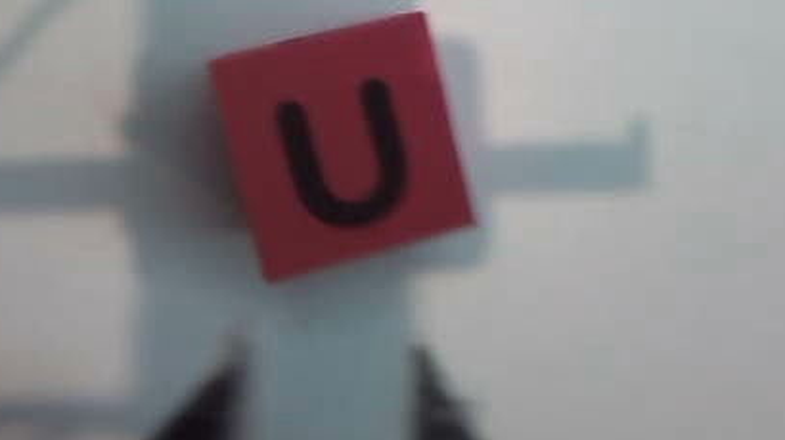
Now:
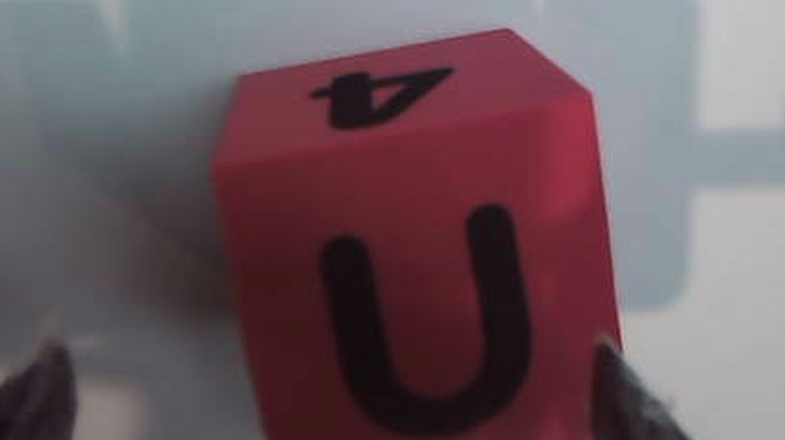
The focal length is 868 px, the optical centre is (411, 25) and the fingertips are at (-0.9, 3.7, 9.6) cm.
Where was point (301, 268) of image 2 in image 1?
[263, 121]
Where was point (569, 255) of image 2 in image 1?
[422, 109]
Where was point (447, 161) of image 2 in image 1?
[345, 53]
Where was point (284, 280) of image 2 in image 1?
[254, 129]
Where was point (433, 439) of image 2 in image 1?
[352, 229]
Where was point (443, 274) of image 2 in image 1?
[347, 121]
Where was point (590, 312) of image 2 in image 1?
[439, 144]
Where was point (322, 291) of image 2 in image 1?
[277, 135]
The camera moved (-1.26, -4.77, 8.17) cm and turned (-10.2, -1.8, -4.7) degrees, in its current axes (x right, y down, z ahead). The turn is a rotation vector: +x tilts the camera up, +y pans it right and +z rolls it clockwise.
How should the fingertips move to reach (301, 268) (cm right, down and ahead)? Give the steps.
Same point in image 1: (263, 121)
Lens distortion: small
With the camera's turn undone = (263, 121) rotated by (10.2, 1.8, 4.7) degrees = (290, -45)
Parallax in y = -45 - 268 = -313 px
Pixels from centre = -45 - 25 = -70 px
Depth = (focal length * move down - pixels from centre * move ahead) / parallax = (868 * (-4.77) - (-70) * 8.17) / (-313) = (-4140.36 - (-571.9)) / (-313) = -3568.46 / (-313) = 11.4 cm
Right of the camera = (x - centre x) * depth / focal length = (301 - 411) * 11.4 / 868 = -1.4 cm
Down from the camera = (y - centre y) * depth / focal length = (268 - 25) * 11.4 / 868 = 3.2 cm
Offset = (right, down, depth) - fingertips = (-1.4, 3.2, 11.4) - (-0.9, 3.7, 9.6) = (-0.5, -0.5, 1.8) cm
Between the fingers? no
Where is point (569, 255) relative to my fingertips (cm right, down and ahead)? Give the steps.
Same point in image 1: (422, 109)
Lens distortion: small
With the camera's turn undone = (422, 109) rotated by (10.2, 1.8, 4.7) degrees = (449, -44)
Parallax in y = -44 - 255 = -299 px
Pixels from centre = -44 - 25 = -69 px
Depth = (focal length * move down - pixels from centre * move ahead) / parallax = (868 * (-4.77) - (-69) * 8.17) / (-299) = (-4140.36 - (-563.73)) / (-299) = -3576.63 / (-299) = 12.0 cm
Right of the camera = (x - centre x) * depth / focal length = (569 - 411) * 12.0 / 868 = 2.2 cm
Down from the camera = (y - centre y) * depth / focal length = (255 - 25) * 12.0 / 868 = 3.2 cm
Offset = (right, down, depth) - fingertips = (2.2, 3.2, 12.0) - (-0.9, 3.7, 9.6) = (3.1, -0.5, 2.4) cm
Between the fingers? no
